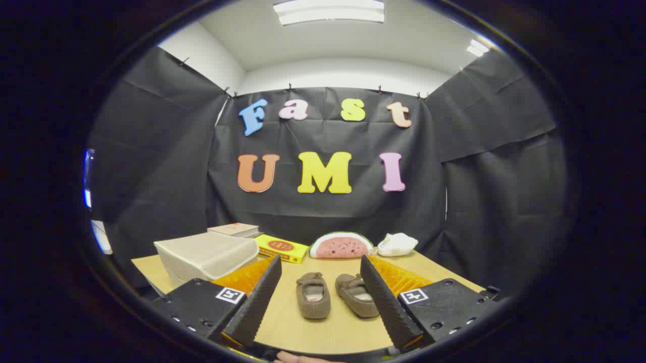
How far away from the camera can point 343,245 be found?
26.99 inches

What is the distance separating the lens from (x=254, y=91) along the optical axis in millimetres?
1239

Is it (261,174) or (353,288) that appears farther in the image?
(261,174)

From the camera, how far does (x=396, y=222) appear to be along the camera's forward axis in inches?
39.25

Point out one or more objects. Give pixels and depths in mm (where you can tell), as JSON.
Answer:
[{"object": "translucent white storage box", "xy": [207, 254]}, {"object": "yellow flat box", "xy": [281, 247], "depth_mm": 677}, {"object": "watermelon-slice plush", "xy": [341, 246], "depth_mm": 683}, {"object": "wooden table", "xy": [328, 333]}, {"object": "white plush", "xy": [396, 244], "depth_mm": 653}, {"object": "book", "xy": [234, 229], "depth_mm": 710}]

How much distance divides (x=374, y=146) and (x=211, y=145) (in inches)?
50.54

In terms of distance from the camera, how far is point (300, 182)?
106.2 centimetres

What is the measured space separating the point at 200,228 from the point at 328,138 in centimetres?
124.1

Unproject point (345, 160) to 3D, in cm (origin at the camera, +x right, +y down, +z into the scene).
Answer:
(12.0, -18.2, 105.9)

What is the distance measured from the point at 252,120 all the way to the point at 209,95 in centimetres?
55.4

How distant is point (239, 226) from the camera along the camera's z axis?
80.9cm

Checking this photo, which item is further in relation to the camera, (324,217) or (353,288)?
(324,217)

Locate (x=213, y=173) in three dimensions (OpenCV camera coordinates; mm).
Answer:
(-883, -98, 1031)

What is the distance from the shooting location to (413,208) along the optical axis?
0.981 meters

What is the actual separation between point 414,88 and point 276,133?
1.341 metres

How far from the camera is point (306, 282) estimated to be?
0.358 meters

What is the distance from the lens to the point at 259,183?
3.505 feet

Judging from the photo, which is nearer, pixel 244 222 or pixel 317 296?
pixel 317 296
